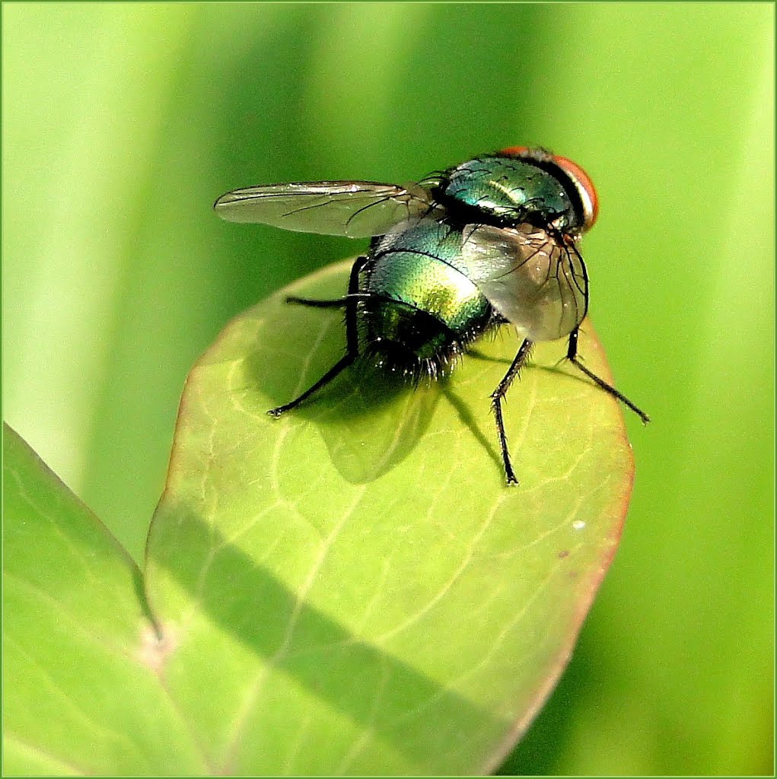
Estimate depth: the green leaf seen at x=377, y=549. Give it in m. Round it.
Approximately 0.03 metres.
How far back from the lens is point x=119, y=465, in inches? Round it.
Approximately 2 inches.
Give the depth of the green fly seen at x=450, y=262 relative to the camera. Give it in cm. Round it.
Approximately 4 centimetres.
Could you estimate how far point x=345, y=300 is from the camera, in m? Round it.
Approximately 0.04 metres.
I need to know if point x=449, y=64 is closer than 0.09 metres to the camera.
Yes.
